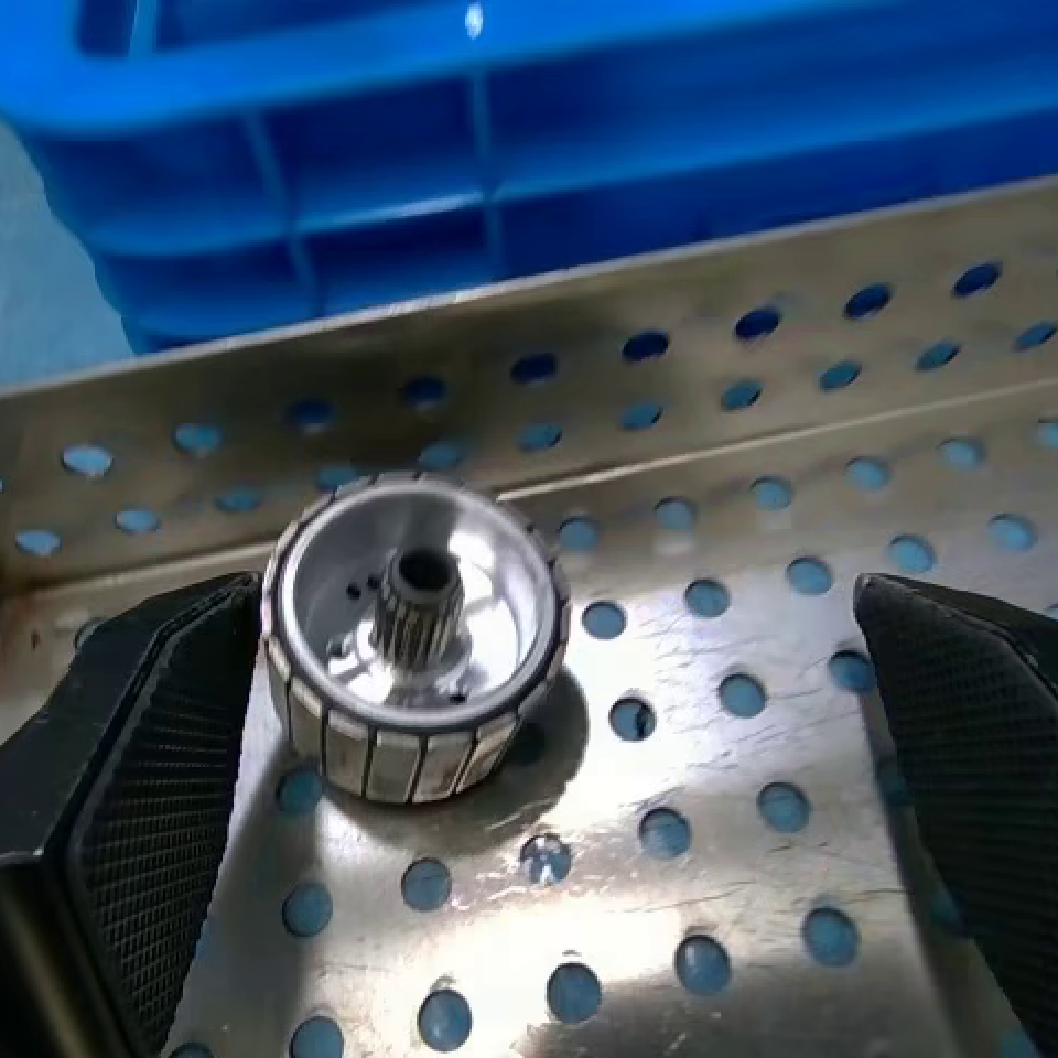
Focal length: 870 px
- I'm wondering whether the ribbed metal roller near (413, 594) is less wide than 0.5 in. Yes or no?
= No
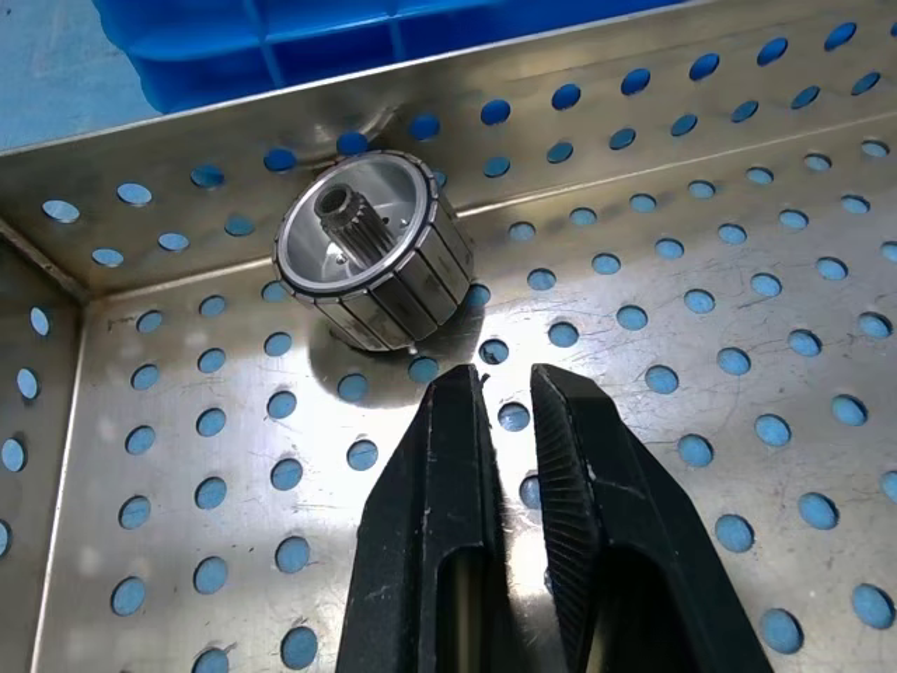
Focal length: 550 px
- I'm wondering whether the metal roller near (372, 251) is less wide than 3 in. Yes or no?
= Yes
